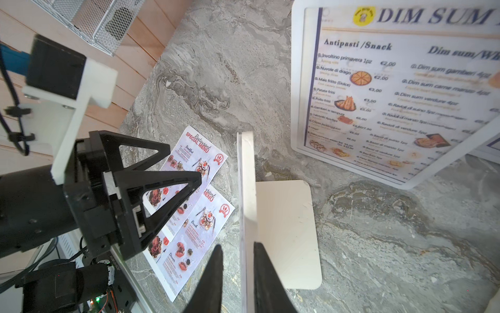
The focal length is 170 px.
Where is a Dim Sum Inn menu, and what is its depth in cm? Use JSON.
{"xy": [174, 257], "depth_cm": 35.8}
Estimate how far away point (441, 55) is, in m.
0.12
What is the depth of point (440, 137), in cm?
16.3
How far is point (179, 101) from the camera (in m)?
0.47
